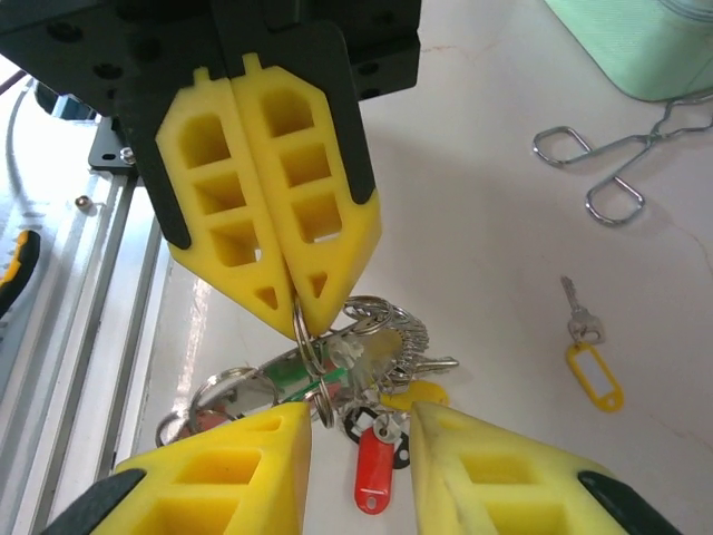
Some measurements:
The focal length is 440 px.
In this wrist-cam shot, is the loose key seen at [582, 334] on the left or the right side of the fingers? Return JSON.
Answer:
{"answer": "right"}
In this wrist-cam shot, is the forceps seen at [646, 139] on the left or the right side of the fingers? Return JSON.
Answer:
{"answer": "right"}
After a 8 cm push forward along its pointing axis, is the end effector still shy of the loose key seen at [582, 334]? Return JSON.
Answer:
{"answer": true}
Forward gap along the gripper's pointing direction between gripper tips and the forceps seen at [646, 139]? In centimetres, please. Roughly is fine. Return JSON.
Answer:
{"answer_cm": 33}
